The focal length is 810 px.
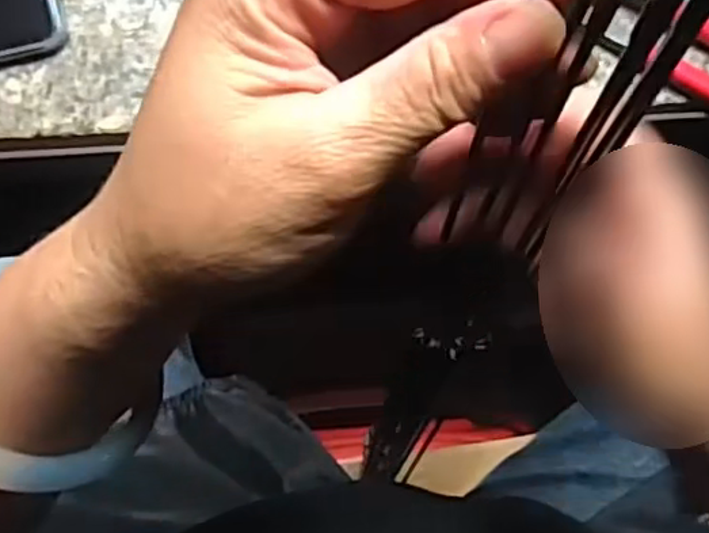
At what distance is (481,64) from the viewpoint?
0.515ft

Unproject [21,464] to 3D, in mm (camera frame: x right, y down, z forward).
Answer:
(-86, 51, 217)

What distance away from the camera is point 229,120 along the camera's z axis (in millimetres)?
160

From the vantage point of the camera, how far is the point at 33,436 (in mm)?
213

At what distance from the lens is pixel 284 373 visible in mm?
1131

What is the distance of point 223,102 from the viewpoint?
160 mm

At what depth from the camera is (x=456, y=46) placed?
0.16 meters

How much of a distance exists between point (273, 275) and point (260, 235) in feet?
0.04

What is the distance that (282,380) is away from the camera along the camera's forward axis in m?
1.14

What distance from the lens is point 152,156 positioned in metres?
0.17

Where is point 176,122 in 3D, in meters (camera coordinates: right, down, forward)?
(-0.036, -0.030, 0.165)

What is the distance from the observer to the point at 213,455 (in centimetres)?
51.6

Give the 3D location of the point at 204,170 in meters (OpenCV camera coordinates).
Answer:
(-0.030, -0.020, 0.163)
